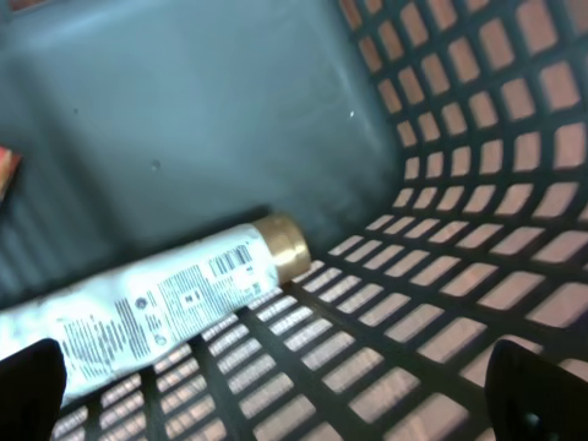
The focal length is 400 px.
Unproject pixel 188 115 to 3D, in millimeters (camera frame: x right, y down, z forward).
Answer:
(-77, -76, 283)

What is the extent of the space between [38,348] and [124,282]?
0.162 meters

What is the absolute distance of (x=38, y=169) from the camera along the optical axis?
0.247 m

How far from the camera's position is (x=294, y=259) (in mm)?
265

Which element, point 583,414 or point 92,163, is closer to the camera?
point 583,414

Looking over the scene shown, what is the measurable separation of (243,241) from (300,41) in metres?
0.168

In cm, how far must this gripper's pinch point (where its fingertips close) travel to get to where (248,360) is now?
12.6

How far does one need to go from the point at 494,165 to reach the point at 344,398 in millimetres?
178

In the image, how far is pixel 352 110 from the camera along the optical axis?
328 millimetres

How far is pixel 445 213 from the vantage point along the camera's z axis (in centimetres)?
26.7

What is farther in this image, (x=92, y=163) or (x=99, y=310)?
(x=92, y=163)

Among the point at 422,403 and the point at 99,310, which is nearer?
the point at 422,403

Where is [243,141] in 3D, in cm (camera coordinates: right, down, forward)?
(-3.9, -5.9, 29.8)

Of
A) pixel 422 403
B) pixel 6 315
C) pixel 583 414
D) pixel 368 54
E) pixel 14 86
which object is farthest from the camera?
pixel 368 54

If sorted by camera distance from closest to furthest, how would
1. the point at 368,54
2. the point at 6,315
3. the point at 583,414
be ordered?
the point at 583,414 < the point at 6,315 < the point at 368,54

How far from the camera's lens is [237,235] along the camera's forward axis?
0.852 feet

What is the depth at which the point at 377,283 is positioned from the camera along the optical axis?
0.750ft

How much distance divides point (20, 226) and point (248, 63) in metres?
0.194

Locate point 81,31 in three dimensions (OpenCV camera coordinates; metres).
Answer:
(-0.142, -0.126, 0.255)

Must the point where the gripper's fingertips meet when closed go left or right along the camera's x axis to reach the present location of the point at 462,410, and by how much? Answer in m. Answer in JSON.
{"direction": "right", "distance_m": 0.061}

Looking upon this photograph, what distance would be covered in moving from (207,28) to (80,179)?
0.141 metres

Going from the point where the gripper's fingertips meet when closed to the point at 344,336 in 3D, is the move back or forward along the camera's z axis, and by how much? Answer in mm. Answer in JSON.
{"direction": "forward", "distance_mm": 102}

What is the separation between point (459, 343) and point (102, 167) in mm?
236

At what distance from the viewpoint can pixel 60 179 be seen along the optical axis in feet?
0.827

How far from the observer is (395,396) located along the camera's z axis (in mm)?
149

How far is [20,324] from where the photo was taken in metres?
0.218

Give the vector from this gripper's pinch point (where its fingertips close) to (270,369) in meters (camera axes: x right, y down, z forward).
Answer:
(-0.006, 0.040, 0.103)
